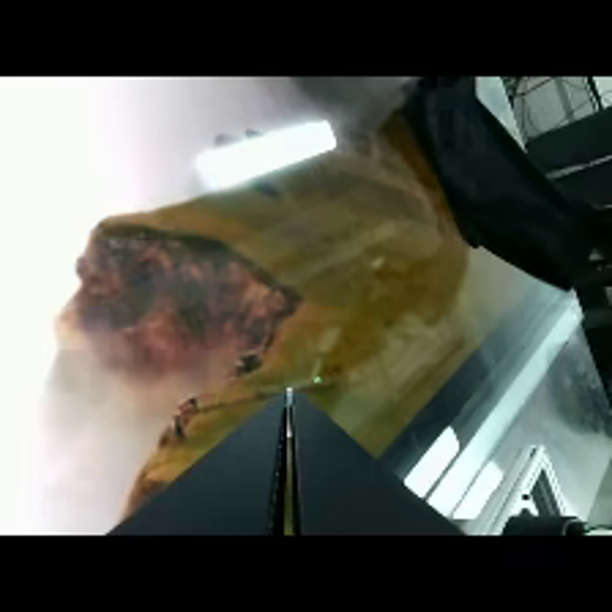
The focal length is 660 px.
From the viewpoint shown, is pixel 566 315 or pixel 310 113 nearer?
pixel 310 113

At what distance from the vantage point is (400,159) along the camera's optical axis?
0.799 meters

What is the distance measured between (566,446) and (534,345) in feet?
0.553

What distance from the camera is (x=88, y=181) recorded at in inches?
18.42

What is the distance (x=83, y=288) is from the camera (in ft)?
1.469

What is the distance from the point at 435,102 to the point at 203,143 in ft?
1.269

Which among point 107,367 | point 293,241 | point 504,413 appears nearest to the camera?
point 107,367

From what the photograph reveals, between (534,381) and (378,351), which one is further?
(534,381)

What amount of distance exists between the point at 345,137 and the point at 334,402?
0.293m

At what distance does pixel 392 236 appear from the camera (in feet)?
2.487

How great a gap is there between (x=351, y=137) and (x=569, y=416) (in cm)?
62.0

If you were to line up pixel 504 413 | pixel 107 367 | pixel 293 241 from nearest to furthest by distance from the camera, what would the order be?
pixel 107 367 → pixel 293 241 → pixel 504 413

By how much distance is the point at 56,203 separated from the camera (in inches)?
17.53

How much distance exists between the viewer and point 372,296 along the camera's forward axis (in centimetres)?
71.0

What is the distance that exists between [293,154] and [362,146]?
12.7 cm

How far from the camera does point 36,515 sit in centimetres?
40.1

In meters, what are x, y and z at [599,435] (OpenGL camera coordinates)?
(0.548, -0.208, -1.143)

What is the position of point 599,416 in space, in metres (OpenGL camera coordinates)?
(0.557, -0.177, -1.162)

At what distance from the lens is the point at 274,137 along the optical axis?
2.062 feet

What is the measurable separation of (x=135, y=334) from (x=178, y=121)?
0.620 feet

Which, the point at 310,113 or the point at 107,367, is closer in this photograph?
the point at 107,367

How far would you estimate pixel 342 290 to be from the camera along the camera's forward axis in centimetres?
67.1

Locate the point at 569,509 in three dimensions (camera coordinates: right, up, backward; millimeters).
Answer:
(418, -284, -965)
